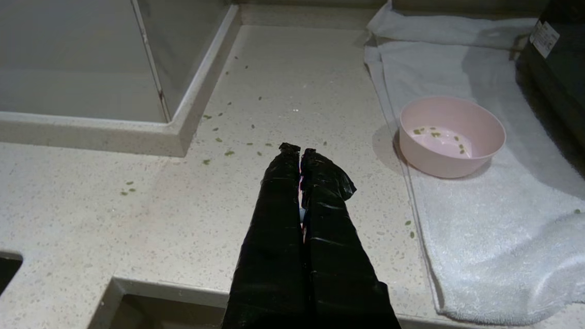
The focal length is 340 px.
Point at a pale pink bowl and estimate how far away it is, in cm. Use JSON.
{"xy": [448, 112], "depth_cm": 45.5}
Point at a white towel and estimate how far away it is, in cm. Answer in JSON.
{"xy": [508, 239], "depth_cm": 35.2}
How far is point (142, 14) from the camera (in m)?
0.329
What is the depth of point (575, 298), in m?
0.307
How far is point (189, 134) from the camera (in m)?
0.456
